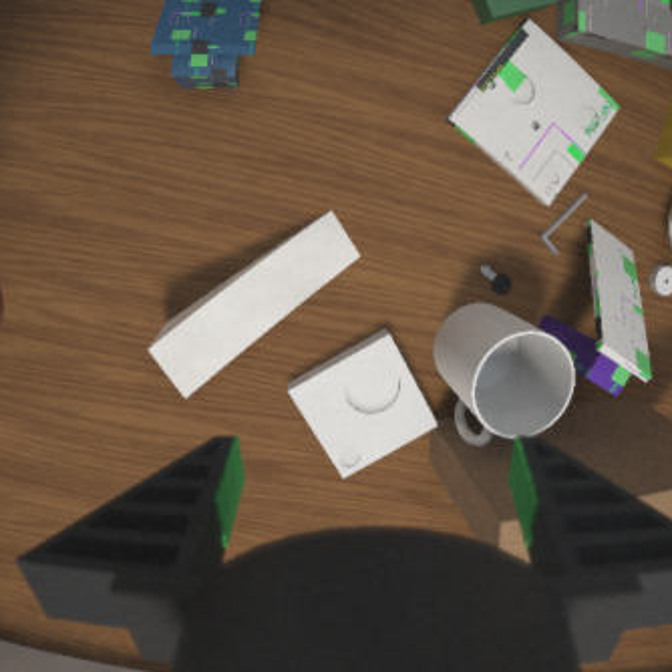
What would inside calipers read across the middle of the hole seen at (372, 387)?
53 mm
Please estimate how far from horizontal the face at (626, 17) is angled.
0°
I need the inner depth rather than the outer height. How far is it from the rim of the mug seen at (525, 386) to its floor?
114 mm
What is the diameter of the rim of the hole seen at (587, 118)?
27 mm
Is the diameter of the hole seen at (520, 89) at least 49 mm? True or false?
false
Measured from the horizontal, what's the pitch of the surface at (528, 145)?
0°
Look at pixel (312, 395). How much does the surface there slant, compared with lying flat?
0°
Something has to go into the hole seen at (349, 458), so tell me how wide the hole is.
20 mm
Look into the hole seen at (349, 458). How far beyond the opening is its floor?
4 mm
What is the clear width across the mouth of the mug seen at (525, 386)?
88 mm
